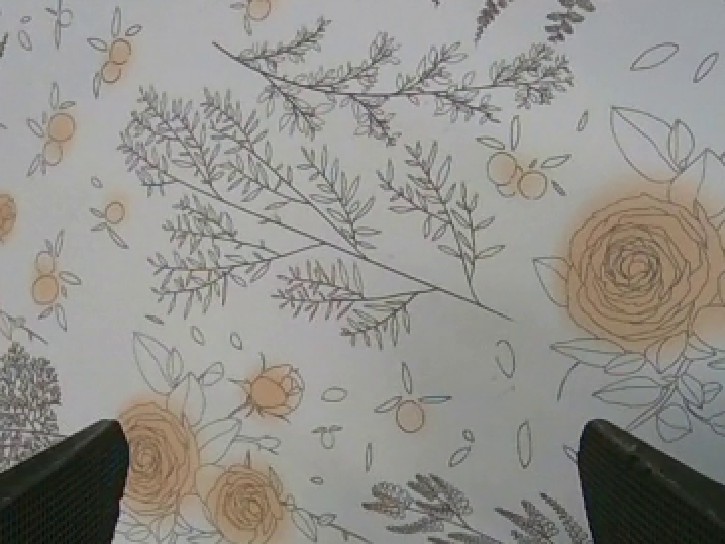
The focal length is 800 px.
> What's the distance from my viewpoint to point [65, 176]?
Maybe 29.7 cm.
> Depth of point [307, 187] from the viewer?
It's 25.6 cm away.
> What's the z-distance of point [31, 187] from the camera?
The depth is 30.3 cm.
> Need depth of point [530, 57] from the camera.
It's about 23.2 cm away.
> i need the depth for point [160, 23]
The camera is 28.6 cm from point [160, 23].
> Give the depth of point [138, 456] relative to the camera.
Estimated at 27.2 cm.
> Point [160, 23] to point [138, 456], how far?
approx 15.2 cm
